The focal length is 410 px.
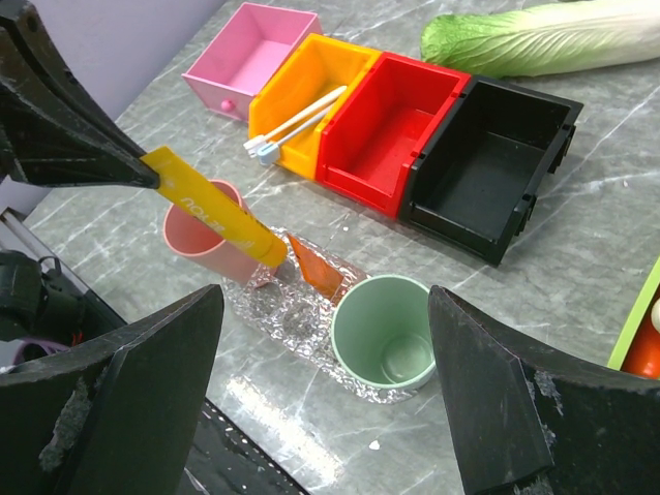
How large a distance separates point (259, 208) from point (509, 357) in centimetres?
50.2

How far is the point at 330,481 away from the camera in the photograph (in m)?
0.393

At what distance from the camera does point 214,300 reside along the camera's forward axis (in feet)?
0.459

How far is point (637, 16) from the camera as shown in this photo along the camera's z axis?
1.438 ft

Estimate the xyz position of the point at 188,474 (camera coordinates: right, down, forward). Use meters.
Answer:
(-0.149, 0.240, 0.429)

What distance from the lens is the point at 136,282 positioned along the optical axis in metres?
0.565

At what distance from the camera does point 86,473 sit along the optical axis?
73 mm

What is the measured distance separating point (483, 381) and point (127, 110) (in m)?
0.814

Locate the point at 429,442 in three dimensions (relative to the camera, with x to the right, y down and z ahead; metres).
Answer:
(0.095, 0.185, 0.383)

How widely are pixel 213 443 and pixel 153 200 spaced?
0.366 meters

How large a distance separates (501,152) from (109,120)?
0.416 meters

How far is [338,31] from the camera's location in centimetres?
66.9

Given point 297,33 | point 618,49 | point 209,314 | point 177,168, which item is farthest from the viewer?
point 297,33

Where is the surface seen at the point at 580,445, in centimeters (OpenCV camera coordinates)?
(3.5, 2.8, 5.6)

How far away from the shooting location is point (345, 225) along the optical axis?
50.9cm

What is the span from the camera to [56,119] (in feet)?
0.762

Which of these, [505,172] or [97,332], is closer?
[505,172]

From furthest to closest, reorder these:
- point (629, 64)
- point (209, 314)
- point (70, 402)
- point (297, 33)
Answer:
point (297, 33) → point (629, 64) → point (209, 314) → point (70, 402)

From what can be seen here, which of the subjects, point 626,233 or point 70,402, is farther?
point 626,233

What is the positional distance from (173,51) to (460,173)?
64.1 centimetres

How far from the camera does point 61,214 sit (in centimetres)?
67.0

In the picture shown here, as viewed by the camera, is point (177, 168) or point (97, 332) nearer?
point (177, 168)

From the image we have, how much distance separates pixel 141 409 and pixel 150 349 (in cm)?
1.3
